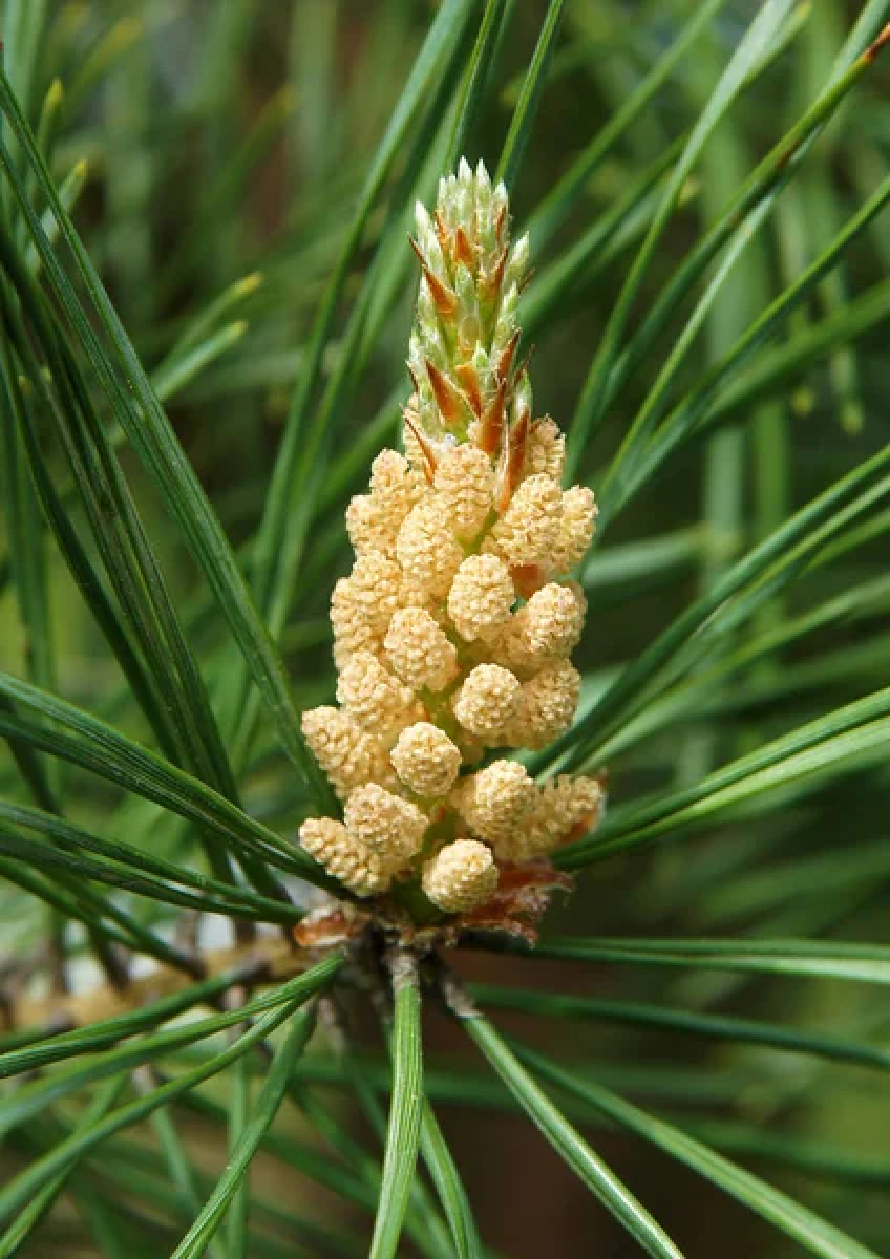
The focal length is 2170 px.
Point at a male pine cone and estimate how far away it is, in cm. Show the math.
Pixel: (458, 596)
Opposite edges: (439, 905), (483, 168)
Span in the image = √((483 − 439)² + (905 − 168)²) = 738 px
Real span ≈ 5.0 cm
Distance = focal length × real span ÷ span in the image = 2170 × 5.0 ÷ 738 = 14.7 cm
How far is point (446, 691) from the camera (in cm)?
15.1
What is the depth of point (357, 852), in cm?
14.9
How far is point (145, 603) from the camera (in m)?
0.142
